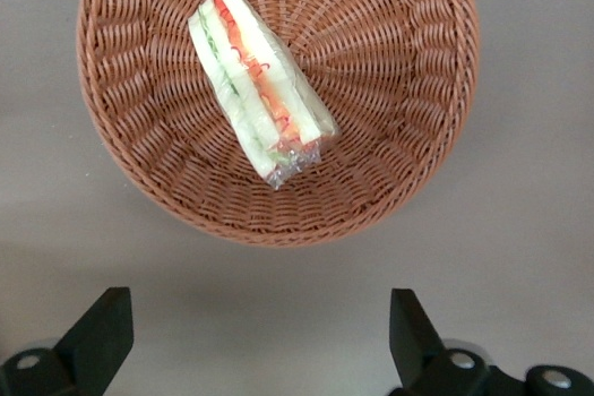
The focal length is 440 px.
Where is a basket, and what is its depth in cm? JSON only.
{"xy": [407, 103], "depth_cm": 36.7}
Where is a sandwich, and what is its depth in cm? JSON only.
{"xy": [258, 85], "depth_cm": 28.2}
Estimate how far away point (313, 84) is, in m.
0.36
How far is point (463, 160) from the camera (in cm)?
40.1
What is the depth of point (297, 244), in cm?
37.3
